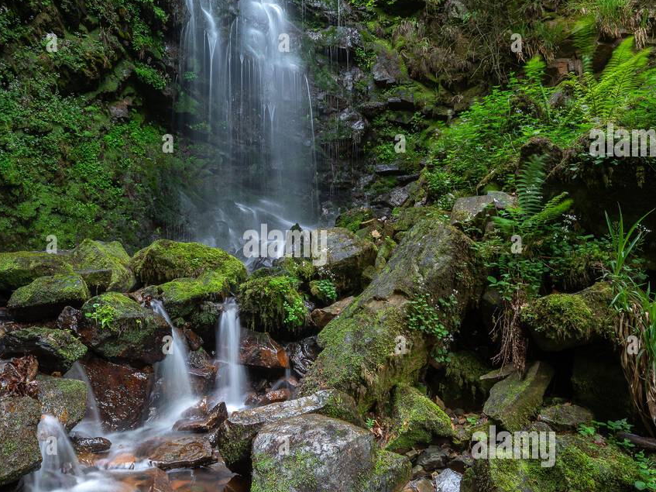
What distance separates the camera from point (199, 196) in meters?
12.2

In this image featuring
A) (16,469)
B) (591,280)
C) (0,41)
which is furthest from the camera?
(0,41)

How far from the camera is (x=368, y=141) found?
46.4 feet

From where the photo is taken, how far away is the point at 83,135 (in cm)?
965

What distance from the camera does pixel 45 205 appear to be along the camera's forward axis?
8.40 meters

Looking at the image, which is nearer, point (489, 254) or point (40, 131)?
point (489, 254)

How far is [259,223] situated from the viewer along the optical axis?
12.5 meters

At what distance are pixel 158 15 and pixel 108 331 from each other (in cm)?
1053

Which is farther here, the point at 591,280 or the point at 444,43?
the point at 444,43

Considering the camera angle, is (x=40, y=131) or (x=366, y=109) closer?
(x=40, y=131)

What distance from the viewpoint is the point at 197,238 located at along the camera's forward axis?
11.3 m

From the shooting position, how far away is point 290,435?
10.4 ft

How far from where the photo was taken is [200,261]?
715 centimetres

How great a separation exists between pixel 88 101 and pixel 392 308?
375 inches

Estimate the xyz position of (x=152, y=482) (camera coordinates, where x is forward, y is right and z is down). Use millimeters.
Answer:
(3637, -1674, 2247)

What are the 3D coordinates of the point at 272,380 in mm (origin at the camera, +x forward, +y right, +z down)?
(5630, -794, 1889)

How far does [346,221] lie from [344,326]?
16.9 feet

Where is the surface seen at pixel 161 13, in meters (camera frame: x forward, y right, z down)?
(12.10, -4.82, -6.60)

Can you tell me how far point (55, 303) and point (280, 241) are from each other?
633 cm

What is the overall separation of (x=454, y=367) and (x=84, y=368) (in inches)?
174

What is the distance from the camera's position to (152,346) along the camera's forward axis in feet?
17.5

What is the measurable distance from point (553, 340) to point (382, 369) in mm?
1614

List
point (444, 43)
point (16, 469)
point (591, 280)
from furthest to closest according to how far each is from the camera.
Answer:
point (444, 43) > point (591, 280) > point (16, 469)
